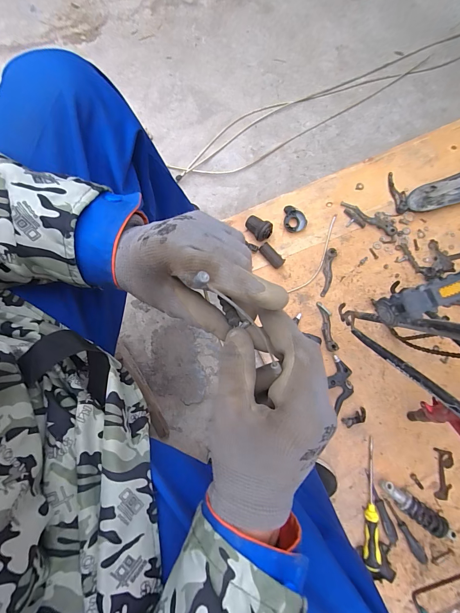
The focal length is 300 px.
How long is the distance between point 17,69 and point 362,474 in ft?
2.868

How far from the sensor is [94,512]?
10.69 inches

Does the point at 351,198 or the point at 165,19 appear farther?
the point at 165,19

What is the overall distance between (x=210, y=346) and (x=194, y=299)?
49.5 cm

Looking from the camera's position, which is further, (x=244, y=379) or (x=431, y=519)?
(x=431, y=519)

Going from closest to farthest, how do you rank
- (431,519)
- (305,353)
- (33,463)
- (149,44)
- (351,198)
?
(305,353) < (33,463) < (431,519) < (351,198) < (149,44)

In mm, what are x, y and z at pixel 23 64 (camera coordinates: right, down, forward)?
(-204, -239, 293)

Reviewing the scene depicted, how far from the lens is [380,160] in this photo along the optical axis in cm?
81.4

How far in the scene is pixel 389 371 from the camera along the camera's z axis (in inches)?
27.80

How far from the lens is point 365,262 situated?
759mm

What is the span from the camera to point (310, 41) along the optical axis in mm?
914

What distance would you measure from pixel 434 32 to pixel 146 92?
89.9cm

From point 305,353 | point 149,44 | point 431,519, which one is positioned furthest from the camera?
point 149,44

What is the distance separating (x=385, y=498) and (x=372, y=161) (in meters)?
0.835

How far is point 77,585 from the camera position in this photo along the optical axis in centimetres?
25.6

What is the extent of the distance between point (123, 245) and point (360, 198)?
0.736 metres

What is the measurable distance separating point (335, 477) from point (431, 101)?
3.531ft

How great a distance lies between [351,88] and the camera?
2.902 ft

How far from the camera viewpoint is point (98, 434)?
29.9 cm

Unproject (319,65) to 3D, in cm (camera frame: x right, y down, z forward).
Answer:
(26.9, -72.5, 89.4)

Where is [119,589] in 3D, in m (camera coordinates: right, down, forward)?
(-0.090, 0.231, 0.243)

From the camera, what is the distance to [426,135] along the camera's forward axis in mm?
831

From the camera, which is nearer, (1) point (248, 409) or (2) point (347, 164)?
(1) point (248, 409)
